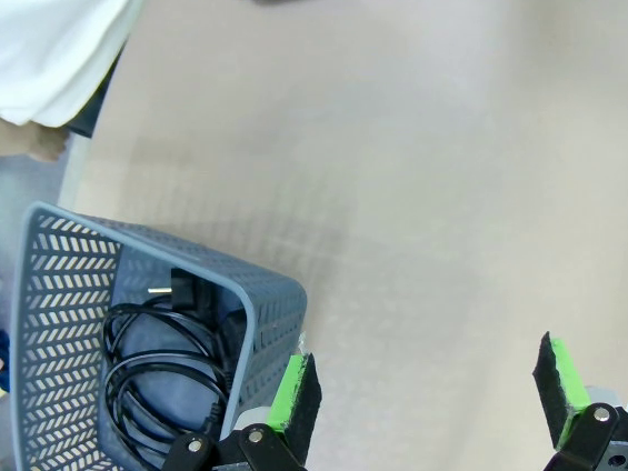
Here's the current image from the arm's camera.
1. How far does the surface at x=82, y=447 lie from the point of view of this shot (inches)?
14.3 inches
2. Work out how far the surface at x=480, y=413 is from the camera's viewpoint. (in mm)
288 millimetres
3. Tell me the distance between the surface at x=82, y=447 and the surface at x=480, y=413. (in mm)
421 millimetres
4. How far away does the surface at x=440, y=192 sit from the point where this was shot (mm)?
305 millimetres
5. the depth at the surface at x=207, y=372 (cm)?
34.5 centimetres
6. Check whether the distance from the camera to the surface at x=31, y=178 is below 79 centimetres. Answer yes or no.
no
